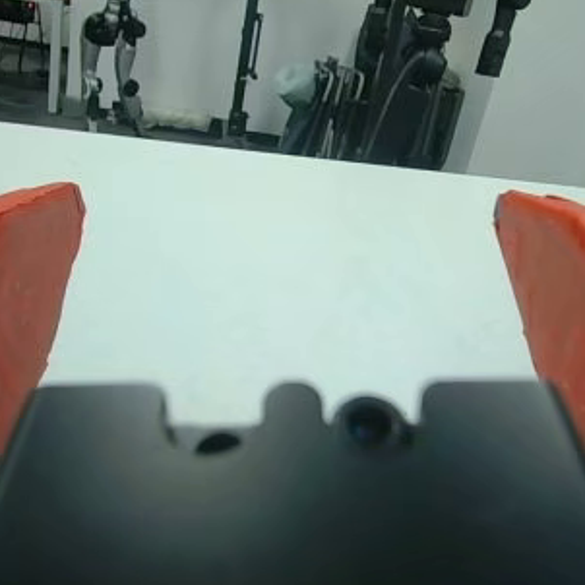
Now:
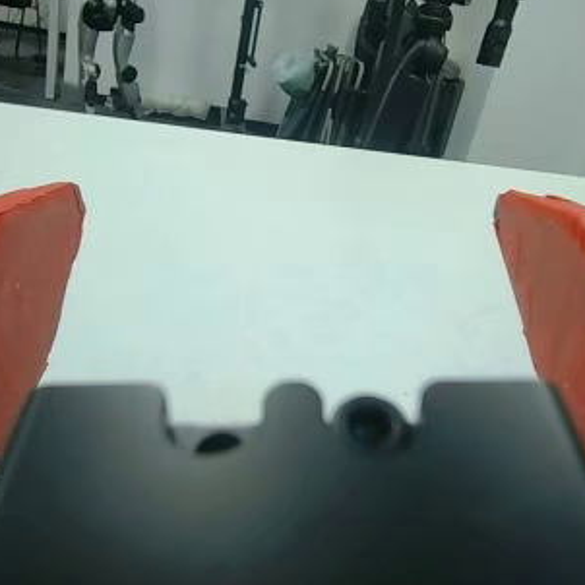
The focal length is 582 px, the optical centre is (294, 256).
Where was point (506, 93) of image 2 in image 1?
[506, 102]
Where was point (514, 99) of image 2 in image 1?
[514, 108]
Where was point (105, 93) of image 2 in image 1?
[107, 107]
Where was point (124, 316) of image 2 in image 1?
[124, 330]
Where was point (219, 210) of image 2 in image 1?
[219, 222]
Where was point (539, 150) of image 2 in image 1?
[540, 158]
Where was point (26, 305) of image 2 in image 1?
on the gripper
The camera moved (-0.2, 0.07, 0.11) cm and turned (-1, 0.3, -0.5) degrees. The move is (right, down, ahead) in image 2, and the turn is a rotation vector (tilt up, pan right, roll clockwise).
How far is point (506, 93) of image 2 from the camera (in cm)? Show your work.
Same point in image 1: (506, 102)
Lens distortion: small
Without the rotation = (506, 102) rotated by (1, -0.3, 0.5) degrees = (505, 93)
Disparity in x = 505 - 506 = -1 px, too small to triangulate
Depth ≈ 247.8 cm
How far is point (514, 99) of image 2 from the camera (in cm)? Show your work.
Same point in image 1: (514, 108)
Lens distortion: small
Without the rotation = (514, 108) rotated by (1, -0.3, 0.5) degrees = (513, 99)
Disparity in x = 513 - 514 = -1 px, too small to triangulate
Depth ≈ 249.5 cm
